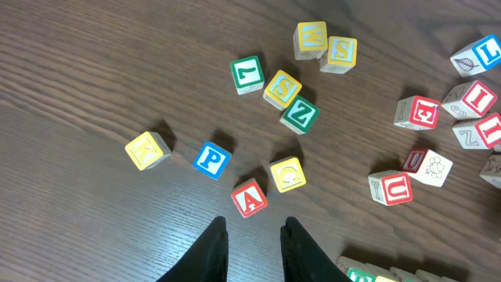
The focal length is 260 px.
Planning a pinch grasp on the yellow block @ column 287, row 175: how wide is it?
31 mm wide.
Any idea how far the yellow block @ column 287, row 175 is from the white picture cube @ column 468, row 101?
Estimated: 210 mm.
